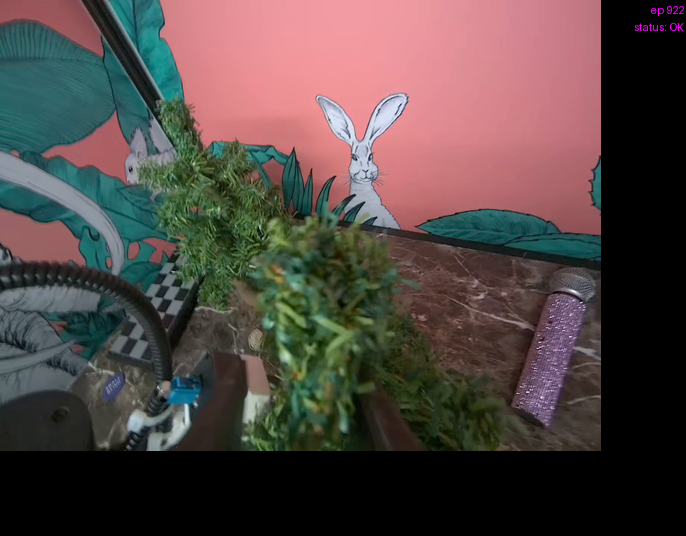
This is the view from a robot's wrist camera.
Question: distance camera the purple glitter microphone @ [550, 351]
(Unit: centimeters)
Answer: 34.8 centimetres.

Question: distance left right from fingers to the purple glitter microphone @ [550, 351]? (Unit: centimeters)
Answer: Right: 35.1 centimetres.

